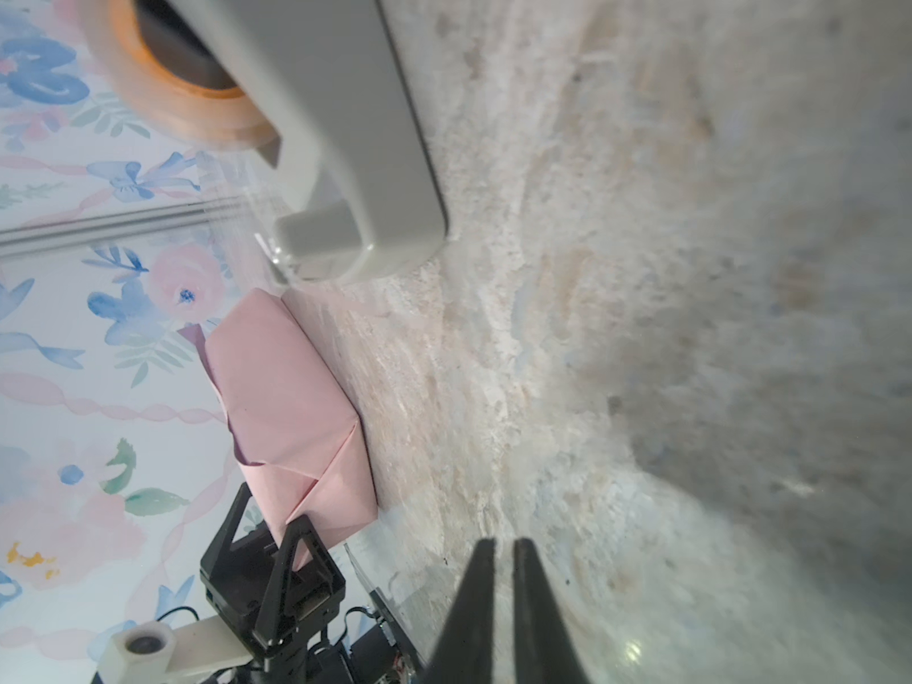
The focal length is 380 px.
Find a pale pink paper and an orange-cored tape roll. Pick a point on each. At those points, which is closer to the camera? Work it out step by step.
Pale pink paper: pixel (295, 426), depth ≈ 27.9 cm
Orange-cored tape roll: pixel (208, 117), depth ≈ 10.5 cm
Comparison: 10.5 < 27.9
Closer: orange-cored tape roll
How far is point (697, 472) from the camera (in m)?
0.08
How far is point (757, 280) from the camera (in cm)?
5.9
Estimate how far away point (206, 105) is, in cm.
10.4
